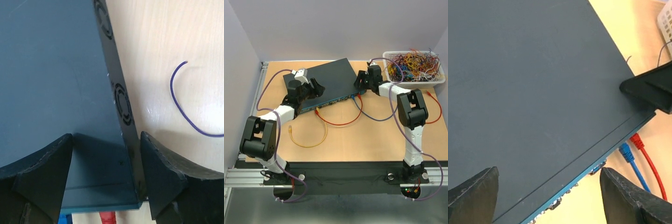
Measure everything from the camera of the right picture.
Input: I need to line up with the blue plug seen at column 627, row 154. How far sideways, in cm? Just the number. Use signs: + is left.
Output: -9.8
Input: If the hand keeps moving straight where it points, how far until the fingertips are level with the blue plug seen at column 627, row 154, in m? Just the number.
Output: 0.121
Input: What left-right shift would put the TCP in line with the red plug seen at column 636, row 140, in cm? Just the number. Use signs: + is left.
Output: -12.0
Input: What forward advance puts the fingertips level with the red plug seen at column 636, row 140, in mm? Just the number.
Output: 156
